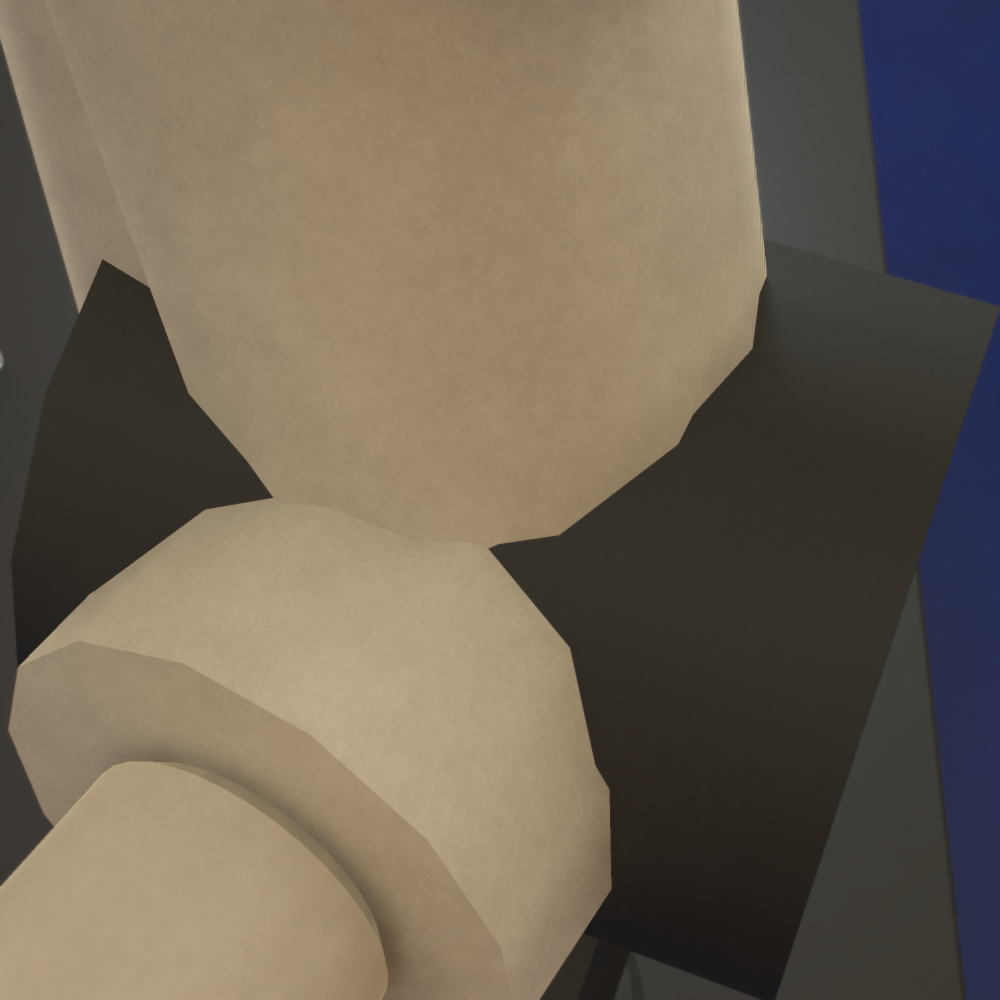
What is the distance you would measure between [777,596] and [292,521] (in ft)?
0.199

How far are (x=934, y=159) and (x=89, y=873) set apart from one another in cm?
169.2

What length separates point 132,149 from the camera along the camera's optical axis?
22.3 cm

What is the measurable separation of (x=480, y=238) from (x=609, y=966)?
1.041 ft

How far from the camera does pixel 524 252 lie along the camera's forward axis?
0.218m

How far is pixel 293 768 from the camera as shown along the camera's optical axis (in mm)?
232

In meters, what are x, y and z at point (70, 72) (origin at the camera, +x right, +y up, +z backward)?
(-0.050, 0.050, -0.232)

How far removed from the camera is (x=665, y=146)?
8.76 inches

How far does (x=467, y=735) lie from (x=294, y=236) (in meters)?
0.062

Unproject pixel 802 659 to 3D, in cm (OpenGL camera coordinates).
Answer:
(3.6, -1.9, -23.8)

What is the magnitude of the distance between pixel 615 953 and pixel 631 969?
0.269ft

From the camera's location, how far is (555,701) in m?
0.243

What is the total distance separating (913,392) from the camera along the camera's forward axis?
0.820ft

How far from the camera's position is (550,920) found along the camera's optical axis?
24.4 cm

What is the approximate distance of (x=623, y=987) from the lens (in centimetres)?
57.4

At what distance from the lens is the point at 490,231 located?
0.704 ft

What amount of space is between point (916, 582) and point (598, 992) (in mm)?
270

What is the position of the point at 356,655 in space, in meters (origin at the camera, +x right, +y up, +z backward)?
(-0.017, -0.018, -0.232)
